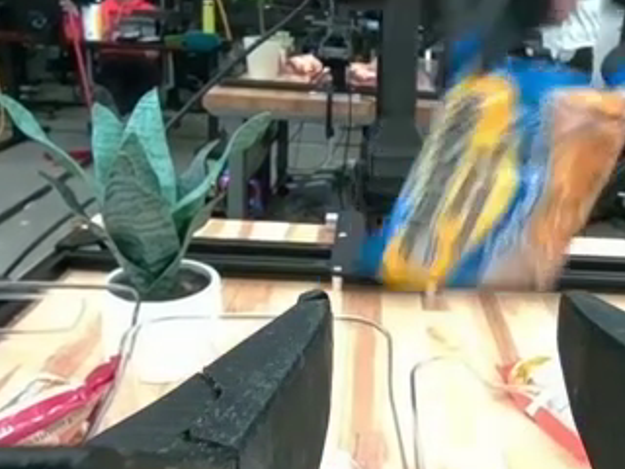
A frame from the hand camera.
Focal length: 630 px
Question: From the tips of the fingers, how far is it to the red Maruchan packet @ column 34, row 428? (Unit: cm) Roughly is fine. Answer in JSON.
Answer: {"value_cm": 40}

